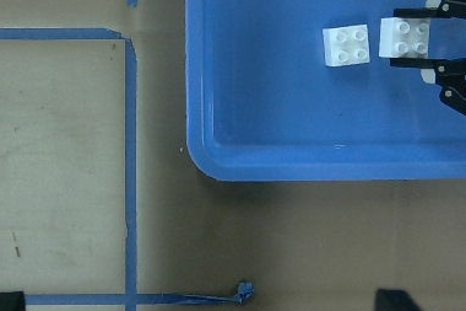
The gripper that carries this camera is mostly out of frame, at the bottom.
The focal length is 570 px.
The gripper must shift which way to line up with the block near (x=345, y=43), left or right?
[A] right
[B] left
A
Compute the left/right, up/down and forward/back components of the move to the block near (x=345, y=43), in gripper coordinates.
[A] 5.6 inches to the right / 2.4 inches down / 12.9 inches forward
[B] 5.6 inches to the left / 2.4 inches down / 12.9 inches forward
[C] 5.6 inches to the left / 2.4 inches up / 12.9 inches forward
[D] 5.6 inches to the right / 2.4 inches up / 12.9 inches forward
D
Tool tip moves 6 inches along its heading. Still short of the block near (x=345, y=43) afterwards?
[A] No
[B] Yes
B
